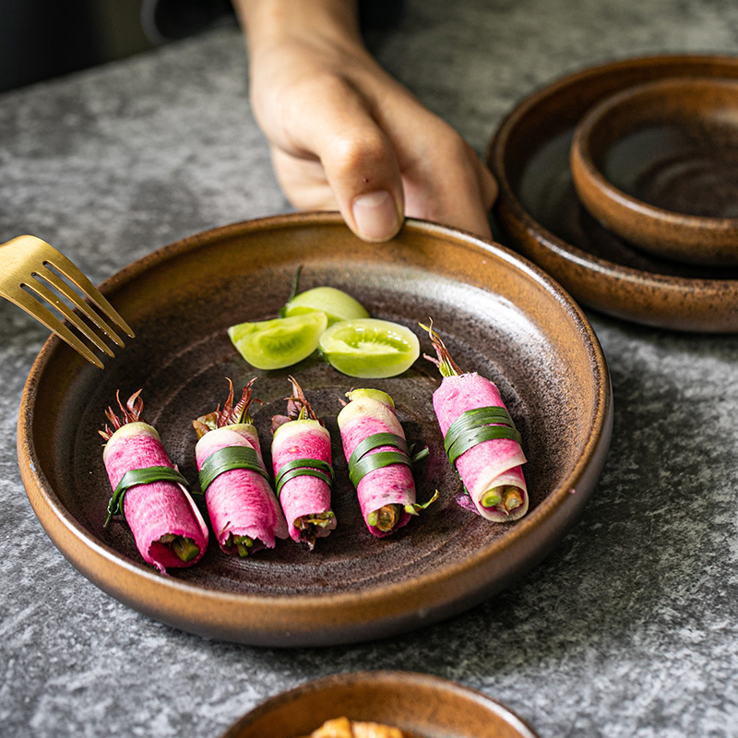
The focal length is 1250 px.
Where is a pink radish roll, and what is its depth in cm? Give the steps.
Position in the image: (479, 441)
Edge pixels: (431, 327), (510, 520)
Size in the image = sqrt((510 - 431)^2 + (520 - 327)^2) = 209 px
Actual size ≈ 6.8 cm
Depth = focal length * actual size / size in the image = 1250 * 6.8 / 209 = 40.7 cm
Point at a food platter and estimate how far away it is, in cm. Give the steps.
Position in the image: (193, 384)
Edge pixels: (22, 458), (608, 398)
Size in the image = sqrt((608 - 22)^2 + (458 - 398)^2) = 589 px
Actual size ≈ 20.5 cm
Depth = focal length * actual size / size in the image = 1250 * 20.5 / 589 = 43.5 cm
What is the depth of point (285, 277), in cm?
49.6
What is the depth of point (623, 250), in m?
0.519
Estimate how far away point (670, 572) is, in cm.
39.9
